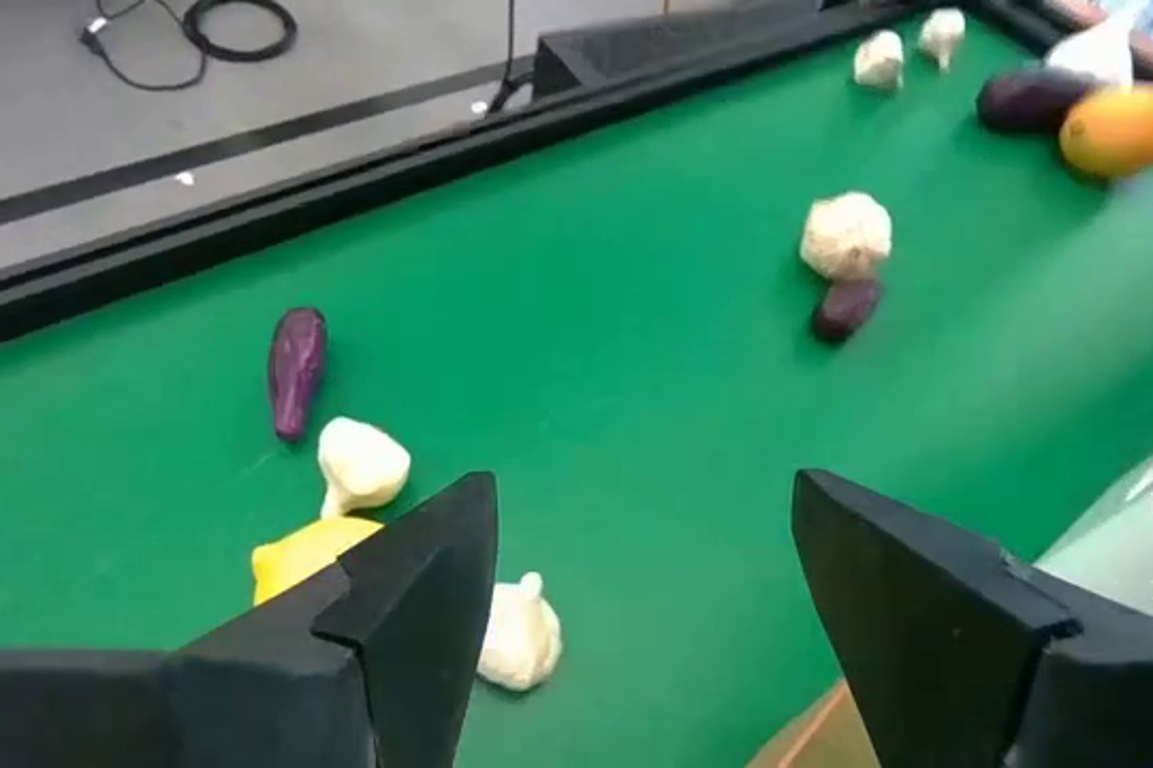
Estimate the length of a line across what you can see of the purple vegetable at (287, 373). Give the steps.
Physical span ≈ 2.1 cm
Endpoints: (267, 372), (322, 377)
Span in the image = √((322 − 267)² + (377 − 372)²) = 55 px
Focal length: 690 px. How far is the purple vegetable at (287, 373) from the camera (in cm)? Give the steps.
Distance = focal length × physical span ÷ span in the image = 690 × 2.1 ÷ 55 = 26.3 cm
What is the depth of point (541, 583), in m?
0.26
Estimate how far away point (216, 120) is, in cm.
162.5
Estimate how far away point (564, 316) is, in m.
0.34
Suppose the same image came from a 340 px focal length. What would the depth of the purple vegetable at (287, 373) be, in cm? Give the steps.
Distance = focal length × physical span ÷ span in the image = 340 × 2.1 ÷ 55 = 13.0 cm
